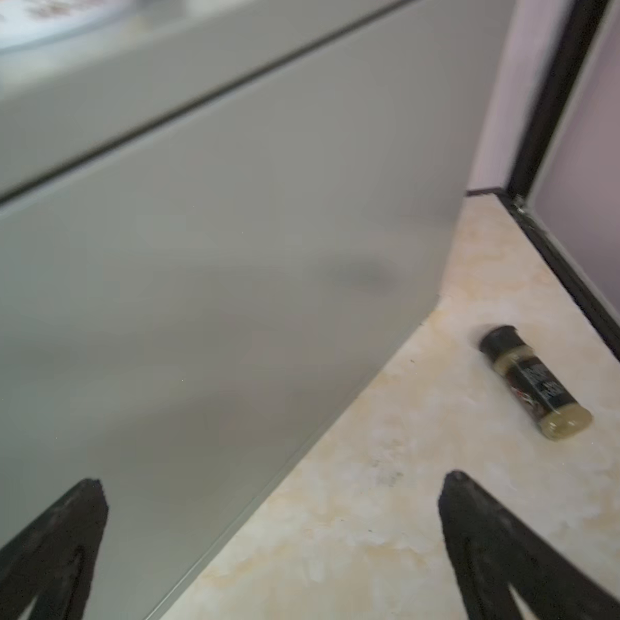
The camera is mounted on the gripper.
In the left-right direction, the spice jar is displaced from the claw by 25.7 cm right.
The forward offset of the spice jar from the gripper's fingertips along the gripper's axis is 19.7 cm.
